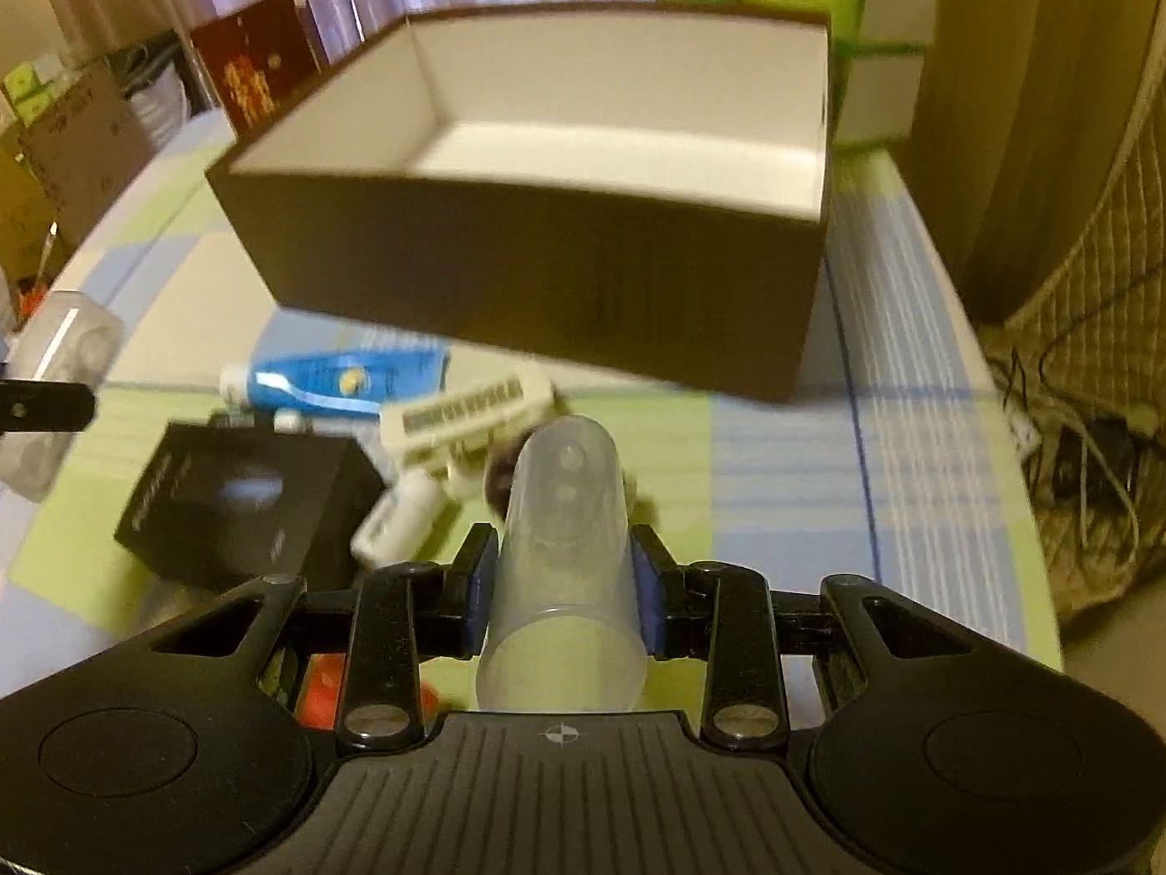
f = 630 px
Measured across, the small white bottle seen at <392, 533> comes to 27 millimetres.
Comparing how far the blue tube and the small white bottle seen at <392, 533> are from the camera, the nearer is the small white bottle.
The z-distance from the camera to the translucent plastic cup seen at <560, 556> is 116 millimetres.
